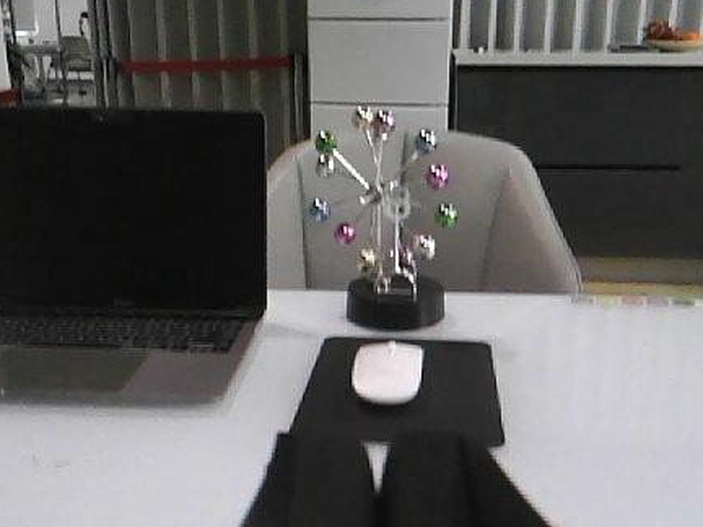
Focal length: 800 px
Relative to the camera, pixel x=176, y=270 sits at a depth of 83.9 cm.
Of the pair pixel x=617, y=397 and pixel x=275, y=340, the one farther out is pixel x=275, y=340.
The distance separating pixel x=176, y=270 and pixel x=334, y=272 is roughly 28.8 cm.
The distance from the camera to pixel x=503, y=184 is 103.0 cm.
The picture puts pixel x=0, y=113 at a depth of 82.6 cm.
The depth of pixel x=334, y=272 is 107.8 cm.
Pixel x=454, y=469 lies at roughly 10.8 cm from the camera.
